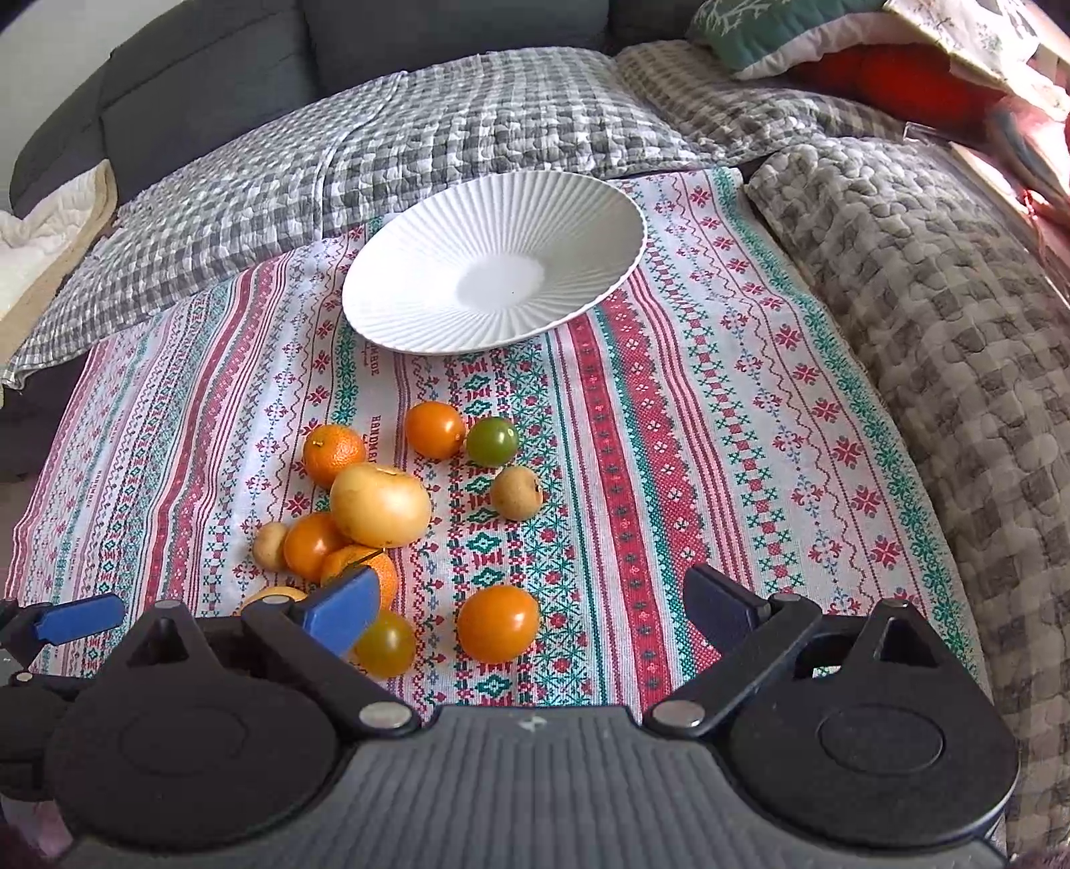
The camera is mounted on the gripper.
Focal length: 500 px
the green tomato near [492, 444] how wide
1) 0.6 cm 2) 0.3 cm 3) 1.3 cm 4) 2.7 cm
4)
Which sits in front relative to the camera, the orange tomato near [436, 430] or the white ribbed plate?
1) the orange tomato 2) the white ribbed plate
1)
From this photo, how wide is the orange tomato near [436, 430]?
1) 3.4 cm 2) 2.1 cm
1)
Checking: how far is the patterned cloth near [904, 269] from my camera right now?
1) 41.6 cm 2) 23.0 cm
2)
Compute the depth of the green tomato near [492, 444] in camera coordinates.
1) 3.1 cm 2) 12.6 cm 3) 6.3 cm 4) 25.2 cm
4)
